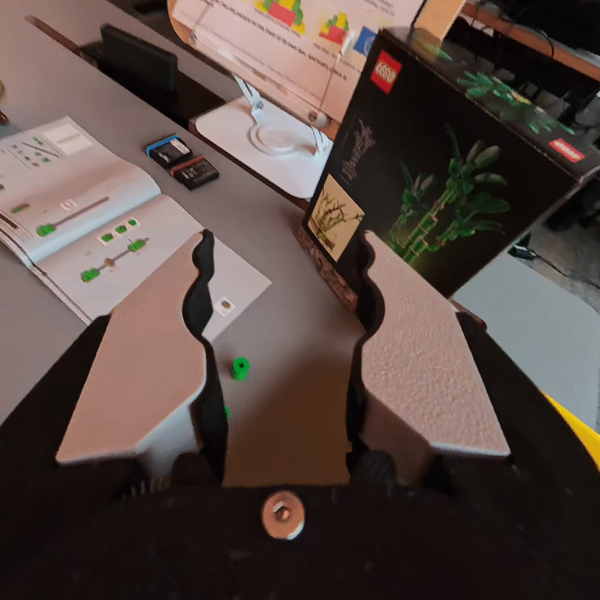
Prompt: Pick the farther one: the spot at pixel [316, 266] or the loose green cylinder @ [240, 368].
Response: The spot at pixel [316, 266]

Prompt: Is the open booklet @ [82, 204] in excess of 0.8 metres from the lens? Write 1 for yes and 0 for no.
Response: 0

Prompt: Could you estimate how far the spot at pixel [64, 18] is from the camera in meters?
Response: Approximately 0.602 metres

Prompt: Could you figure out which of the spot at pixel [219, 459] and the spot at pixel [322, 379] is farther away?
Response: The spot at pixel [322, 379]

